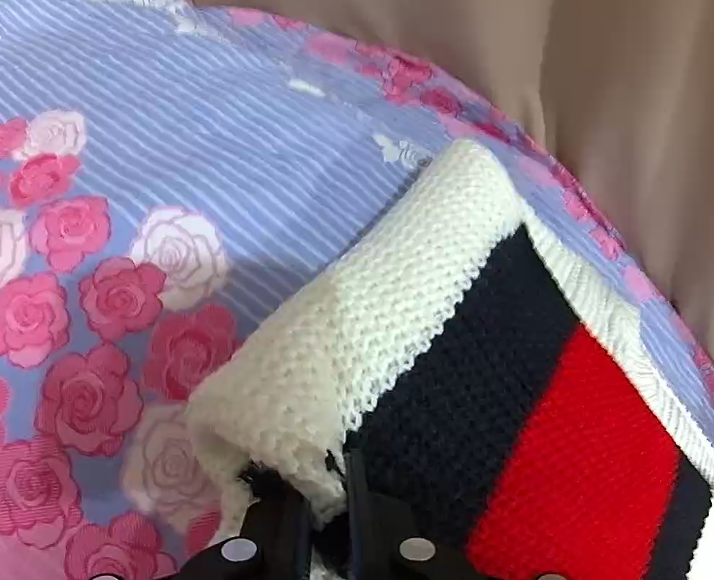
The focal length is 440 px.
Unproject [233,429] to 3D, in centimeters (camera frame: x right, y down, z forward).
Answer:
(-3.1, 3.4, 10.4)

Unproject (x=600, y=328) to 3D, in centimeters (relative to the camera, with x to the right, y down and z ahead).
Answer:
(13.1, 1.7, 21.3)

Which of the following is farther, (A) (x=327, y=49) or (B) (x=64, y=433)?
(A) (x=327, y=49)

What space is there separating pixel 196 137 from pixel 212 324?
0.298 ft

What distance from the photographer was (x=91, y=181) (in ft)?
0.493

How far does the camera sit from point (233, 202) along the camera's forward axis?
17.1cm

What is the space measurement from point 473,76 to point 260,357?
0.288 m

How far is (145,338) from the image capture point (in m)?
0.132

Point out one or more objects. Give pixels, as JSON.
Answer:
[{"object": "knit sweater", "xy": [401, 328]}]

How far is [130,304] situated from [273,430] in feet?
0.234

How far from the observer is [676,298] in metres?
0.318

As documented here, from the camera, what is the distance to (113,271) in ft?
0.451

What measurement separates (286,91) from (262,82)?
1.4cm

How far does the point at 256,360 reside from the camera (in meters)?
0.117

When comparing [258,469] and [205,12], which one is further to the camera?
[205,12]

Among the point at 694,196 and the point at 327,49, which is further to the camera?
the point at 327,49

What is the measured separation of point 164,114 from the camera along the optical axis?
0.594ft

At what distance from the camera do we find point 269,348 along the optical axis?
12.0cm
